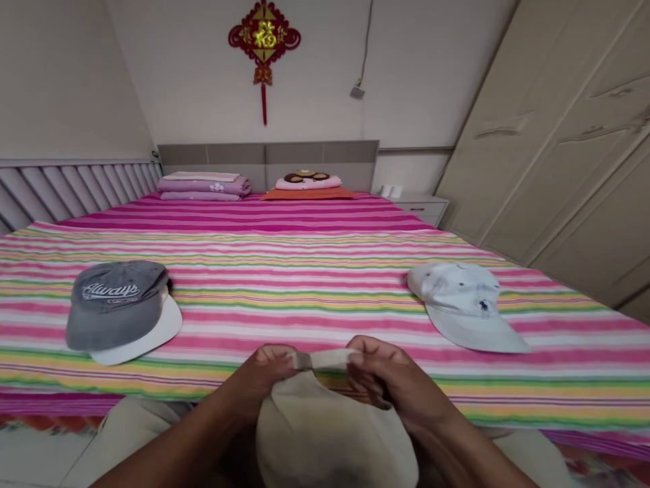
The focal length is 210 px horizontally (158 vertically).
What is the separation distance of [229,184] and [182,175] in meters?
0.372

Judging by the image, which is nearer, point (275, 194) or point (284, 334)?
point (284, 334)

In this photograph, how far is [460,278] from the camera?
536mm

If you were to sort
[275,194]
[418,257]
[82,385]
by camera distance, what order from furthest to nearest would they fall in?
[275,194], [418,257], [82,385]

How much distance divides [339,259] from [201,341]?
506 millimetres

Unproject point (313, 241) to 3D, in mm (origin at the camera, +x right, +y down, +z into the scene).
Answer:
(-54, -13, 892)

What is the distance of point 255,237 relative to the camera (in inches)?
34.92

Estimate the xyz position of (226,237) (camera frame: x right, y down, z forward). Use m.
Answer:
(-0.425, -0.040, 0.851)

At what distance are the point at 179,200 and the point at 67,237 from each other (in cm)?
95.0

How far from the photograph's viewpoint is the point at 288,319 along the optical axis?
0.458 metres

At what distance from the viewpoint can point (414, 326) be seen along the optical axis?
0.515 meters

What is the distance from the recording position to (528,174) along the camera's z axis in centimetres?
166.5

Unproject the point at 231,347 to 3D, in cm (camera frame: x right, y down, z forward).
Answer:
(-17.9, 26.7, 37.8)

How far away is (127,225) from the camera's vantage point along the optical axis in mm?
901

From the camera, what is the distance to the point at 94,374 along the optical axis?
29.6cm

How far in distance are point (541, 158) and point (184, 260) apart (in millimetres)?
2070

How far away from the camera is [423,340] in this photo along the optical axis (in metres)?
0.482

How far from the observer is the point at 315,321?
469mm

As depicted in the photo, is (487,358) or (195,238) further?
(195,238)

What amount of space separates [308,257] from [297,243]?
0.469 ft

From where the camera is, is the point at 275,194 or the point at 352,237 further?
the point at 275,194

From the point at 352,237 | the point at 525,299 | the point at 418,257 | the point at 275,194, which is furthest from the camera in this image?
the point at 275,194

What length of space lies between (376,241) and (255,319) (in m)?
0.627
